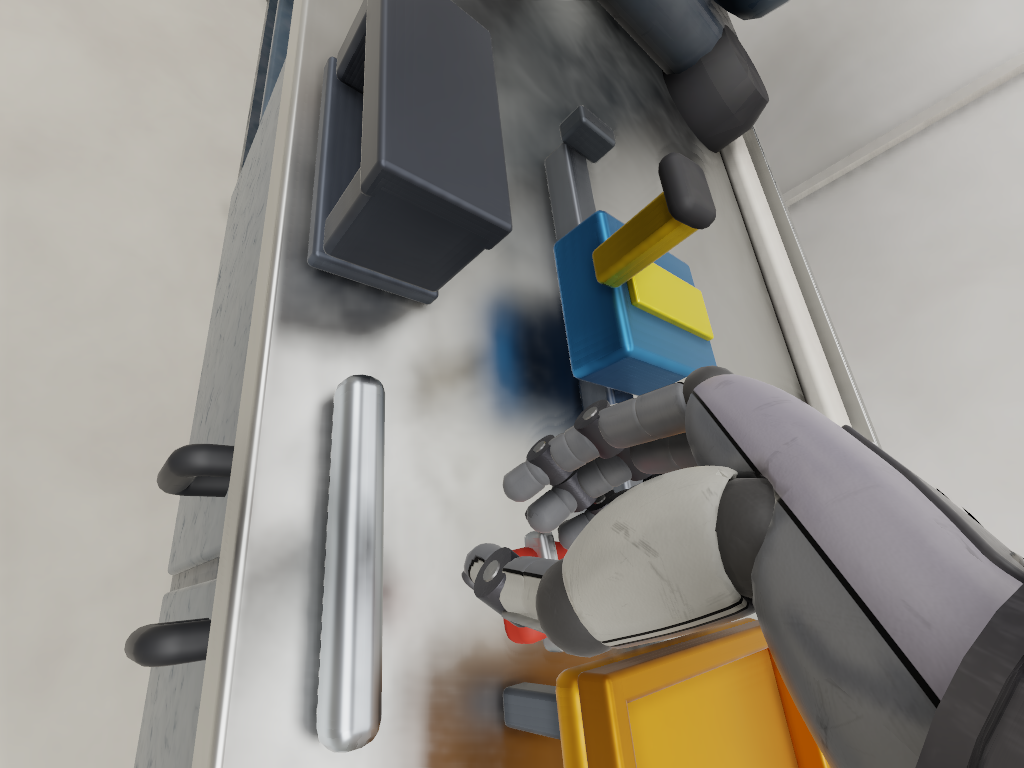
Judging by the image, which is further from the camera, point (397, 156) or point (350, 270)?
point (350, 270)

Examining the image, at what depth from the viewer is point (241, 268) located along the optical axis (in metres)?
0.741

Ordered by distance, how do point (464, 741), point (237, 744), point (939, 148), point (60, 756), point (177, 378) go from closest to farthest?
point (237, 744) < point (464, 741) < point (60, 756) < point (177, 378) < point (939, 148)

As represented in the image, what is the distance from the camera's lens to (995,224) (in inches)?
45.12

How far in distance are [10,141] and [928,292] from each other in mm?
2084

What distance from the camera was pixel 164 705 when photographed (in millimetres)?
574

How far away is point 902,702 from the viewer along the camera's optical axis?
0.154 ft

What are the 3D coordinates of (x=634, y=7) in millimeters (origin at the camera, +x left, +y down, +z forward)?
(-172, -529, 667)

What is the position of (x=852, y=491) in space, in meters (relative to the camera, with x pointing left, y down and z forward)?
(-0.046, 0.015, 0.064)

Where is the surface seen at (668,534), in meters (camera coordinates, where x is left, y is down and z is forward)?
(-0.025, 0.024, 0.075)

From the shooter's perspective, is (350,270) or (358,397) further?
(350,270)

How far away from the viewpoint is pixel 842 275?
137.8 centimetres

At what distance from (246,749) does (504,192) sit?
0.778 ft

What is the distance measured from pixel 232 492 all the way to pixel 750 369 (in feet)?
1.857

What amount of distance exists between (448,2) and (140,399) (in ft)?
3.231

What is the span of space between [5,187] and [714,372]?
1326 millimetres

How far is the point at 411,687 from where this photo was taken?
0.196m

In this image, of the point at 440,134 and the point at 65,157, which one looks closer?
the point at 440,134

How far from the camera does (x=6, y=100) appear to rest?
37.25 inches

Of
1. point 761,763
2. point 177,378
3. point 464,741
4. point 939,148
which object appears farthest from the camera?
point 939,148

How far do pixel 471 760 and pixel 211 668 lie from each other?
11.2 cm

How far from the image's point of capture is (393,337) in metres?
0.251

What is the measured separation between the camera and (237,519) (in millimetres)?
179
